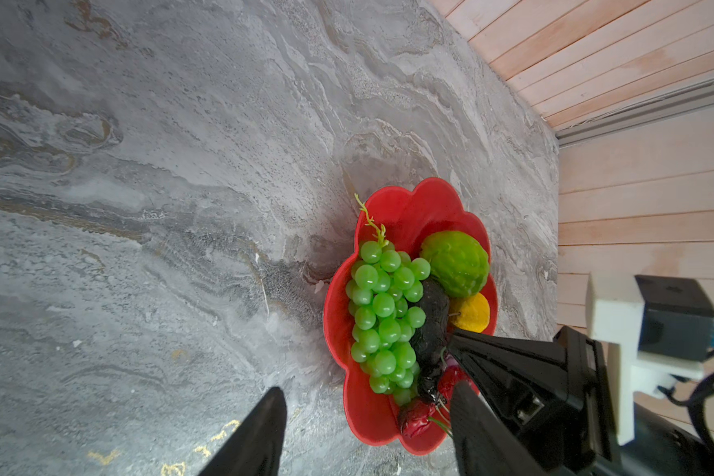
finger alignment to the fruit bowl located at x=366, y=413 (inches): 0 to the right, then 5 down
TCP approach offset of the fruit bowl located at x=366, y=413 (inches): 3
